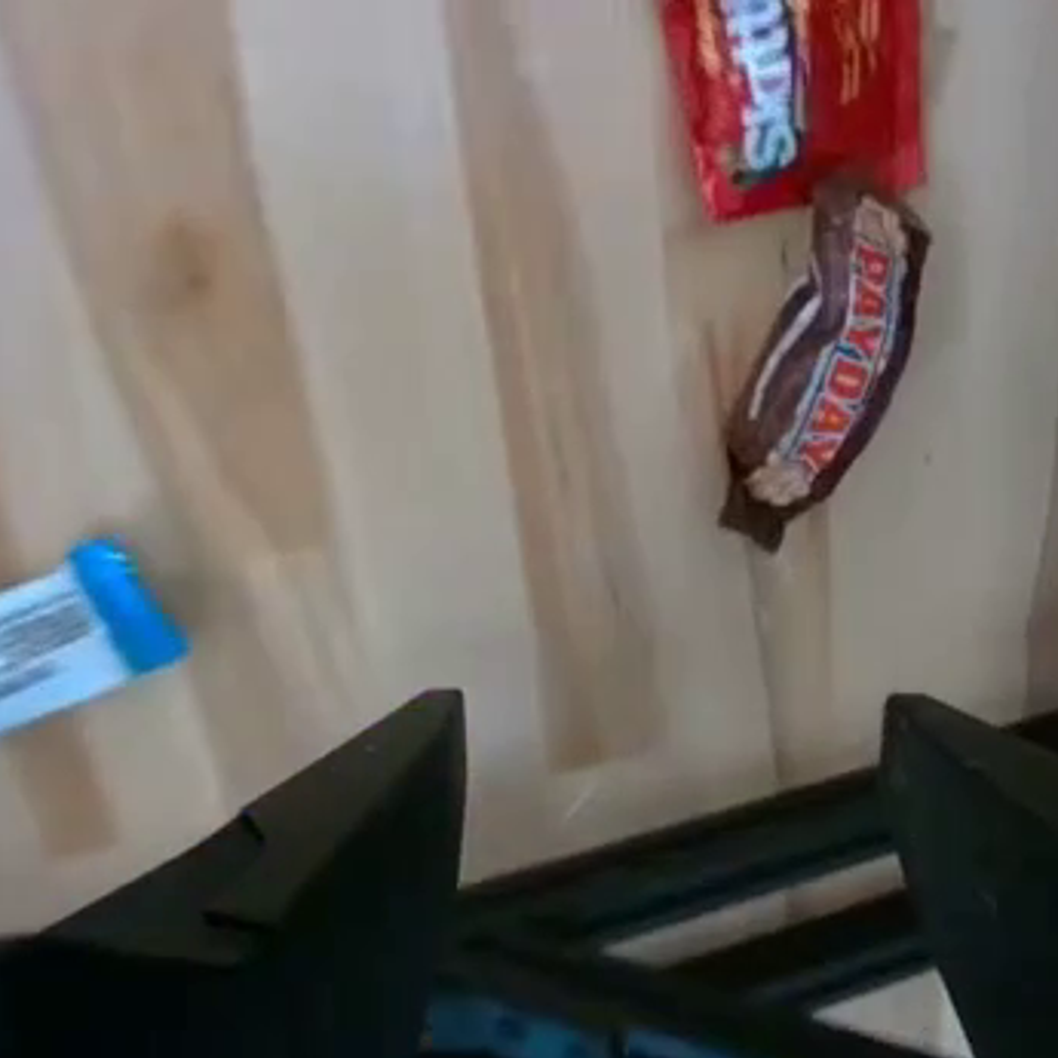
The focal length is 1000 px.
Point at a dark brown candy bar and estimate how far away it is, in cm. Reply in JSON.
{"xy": [814, 400], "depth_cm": 23.9}
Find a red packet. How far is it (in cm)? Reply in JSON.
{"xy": [795, 65], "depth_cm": 22.9}
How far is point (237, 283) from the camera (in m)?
0.220
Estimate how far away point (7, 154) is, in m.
0.199
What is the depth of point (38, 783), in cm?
24.4
